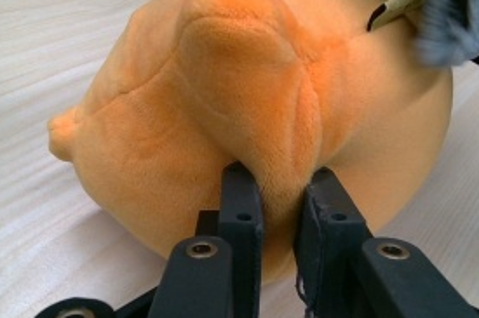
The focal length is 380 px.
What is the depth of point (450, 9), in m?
0.115
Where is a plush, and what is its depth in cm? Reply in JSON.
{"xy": [248, 113], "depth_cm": 8.9}
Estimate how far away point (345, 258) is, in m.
0.077
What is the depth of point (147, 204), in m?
0.111
